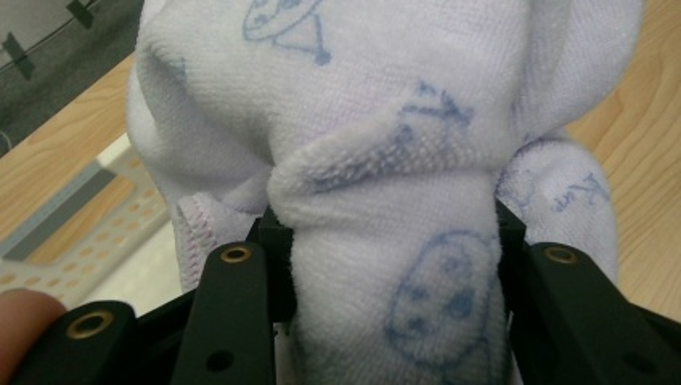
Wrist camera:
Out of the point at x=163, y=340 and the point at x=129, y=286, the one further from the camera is the point at x=129, y=286.
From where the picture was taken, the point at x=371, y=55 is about 6.8 centimetres away.
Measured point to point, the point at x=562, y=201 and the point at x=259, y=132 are 8.3 centimetres apart.
